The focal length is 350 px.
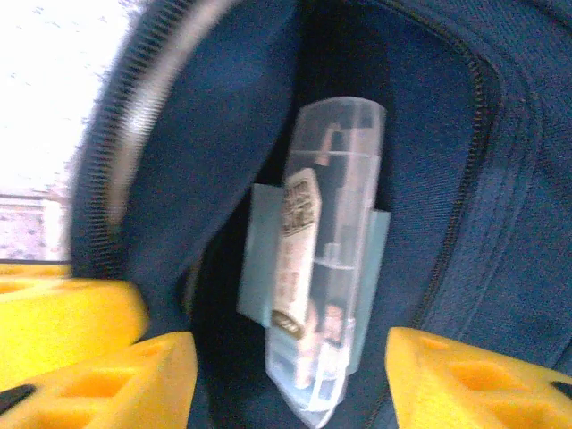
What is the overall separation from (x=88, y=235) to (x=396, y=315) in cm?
11.8

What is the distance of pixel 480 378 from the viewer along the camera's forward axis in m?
0.072

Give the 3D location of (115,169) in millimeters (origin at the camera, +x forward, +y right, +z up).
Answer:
(97, -48, 13)

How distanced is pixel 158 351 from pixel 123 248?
0.040m

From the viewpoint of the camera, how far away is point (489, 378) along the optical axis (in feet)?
0.233

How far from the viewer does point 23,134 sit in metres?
0.545

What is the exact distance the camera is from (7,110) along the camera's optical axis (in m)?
0.488

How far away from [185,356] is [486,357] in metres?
0.068

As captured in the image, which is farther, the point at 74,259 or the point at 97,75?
the point at 97,75

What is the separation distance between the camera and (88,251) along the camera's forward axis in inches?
3.87

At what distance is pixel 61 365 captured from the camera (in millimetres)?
85

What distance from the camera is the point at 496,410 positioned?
58mm

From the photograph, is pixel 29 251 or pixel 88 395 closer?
pixel 88 395

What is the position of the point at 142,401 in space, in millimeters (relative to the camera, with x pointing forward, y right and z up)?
(62, -26, -34)

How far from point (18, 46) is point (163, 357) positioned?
48.5 cm

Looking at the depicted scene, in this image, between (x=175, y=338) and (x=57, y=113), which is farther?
(x=57, y=113)

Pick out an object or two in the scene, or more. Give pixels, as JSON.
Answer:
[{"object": "translucent pencil case", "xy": [330, 259]}]

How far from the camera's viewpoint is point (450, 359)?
0.072 meters
